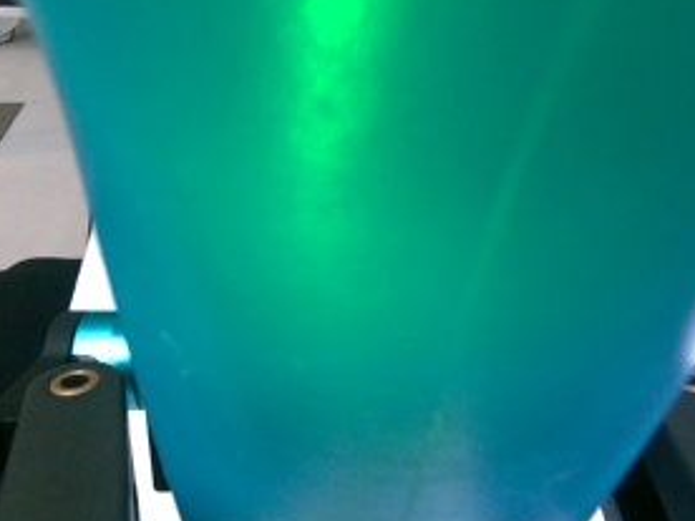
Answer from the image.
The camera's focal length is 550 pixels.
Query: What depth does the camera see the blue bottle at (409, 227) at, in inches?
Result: Looks like 1.7 in.
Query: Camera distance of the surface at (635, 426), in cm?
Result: The surface at (635, 426) sits about 6.4 cm away.
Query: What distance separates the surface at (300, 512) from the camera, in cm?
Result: Around 6.7 cm.
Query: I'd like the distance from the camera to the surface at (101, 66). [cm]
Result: The camera is 3.9 cm from the surface at (101, 66).
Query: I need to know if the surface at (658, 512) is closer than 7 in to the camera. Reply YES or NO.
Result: YES.
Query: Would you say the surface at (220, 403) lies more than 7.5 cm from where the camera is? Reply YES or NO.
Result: NO.
